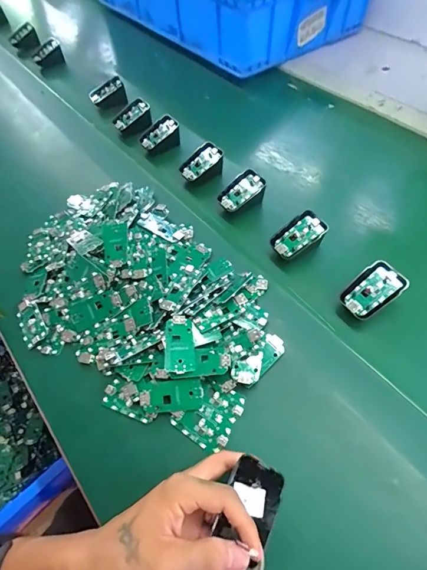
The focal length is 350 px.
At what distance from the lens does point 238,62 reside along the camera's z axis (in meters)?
0.704

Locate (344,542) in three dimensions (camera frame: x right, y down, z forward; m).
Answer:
(0.113, 0.221, 0.303)

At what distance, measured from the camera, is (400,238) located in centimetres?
65.0

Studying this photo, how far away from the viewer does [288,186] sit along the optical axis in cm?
54.8

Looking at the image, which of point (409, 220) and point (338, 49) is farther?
point (338, 49)

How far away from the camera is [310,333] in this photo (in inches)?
16.19

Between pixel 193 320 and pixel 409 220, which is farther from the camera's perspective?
pixel 409 220

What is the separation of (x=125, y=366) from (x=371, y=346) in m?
0.523

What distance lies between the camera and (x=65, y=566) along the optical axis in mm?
247

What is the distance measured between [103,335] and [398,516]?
334mm

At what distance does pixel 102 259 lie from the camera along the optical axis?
43.9 centimetres

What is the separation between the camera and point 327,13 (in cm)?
74.5

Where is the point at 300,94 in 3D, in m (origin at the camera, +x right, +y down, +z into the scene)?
(0.183, -0.399, 0.739)

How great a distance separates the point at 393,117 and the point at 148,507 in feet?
2.306

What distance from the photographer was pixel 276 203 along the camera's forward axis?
54.0cm

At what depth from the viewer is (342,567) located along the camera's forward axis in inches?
11.62

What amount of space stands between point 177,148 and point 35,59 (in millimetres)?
479

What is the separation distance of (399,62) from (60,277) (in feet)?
2.638

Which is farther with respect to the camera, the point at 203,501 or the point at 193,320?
the point at 193,320

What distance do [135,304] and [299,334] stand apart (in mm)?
194

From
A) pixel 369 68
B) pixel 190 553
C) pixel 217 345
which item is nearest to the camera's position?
pixel 190 553

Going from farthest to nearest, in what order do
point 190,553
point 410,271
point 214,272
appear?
point 410,271 > point 214,272 > point 190,553

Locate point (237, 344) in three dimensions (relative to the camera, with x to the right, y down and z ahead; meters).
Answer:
(0.026, 0.065, 0.382)
